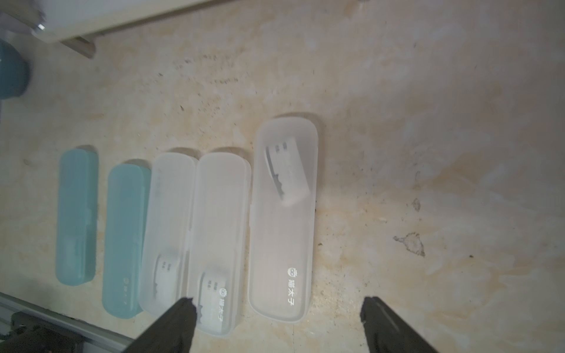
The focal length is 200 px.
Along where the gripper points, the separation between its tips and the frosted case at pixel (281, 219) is 13.4 centimeters.
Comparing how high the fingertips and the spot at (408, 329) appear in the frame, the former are higher.
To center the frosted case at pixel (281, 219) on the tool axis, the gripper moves 0.1 centimeters right and 5.4 centimeters down.
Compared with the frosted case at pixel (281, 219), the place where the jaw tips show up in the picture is lower.
